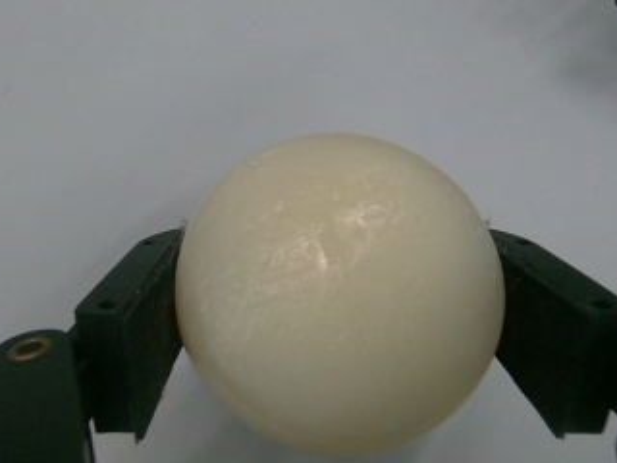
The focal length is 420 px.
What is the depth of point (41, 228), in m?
0.156
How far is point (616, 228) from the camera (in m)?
0.155
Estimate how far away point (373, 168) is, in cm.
7.8
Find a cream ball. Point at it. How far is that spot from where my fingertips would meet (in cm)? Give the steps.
Where the fingertips would meet: at (323, 255), depth ≈ 11.2 cm
Cream ball: at (340, 282), depth ≈ 6.9 cm
Ahead = object depth − fingertip depth = 6.9 − 11.2 = -4.3 cm
Right of the fingertips ≈ -0.1 cm
Down from the fingertips ≈ 0.2 cm
Straight-line distance = √(ahead² + right² + down²) = √((-4.3)² + (-0.1)² + 0.2²) = 4.3 cm
